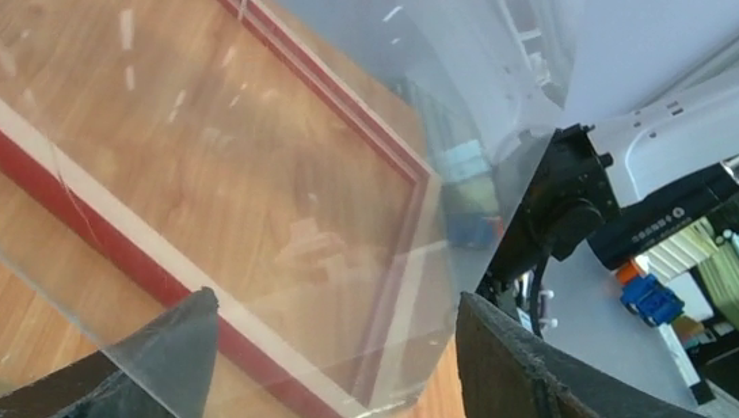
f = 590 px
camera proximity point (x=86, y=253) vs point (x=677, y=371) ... point (x=86, y=253)
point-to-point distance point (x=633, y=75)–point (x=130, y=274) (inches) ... 29.2
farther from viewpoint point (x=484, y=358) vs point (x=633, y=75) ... point (x=633, y=75)
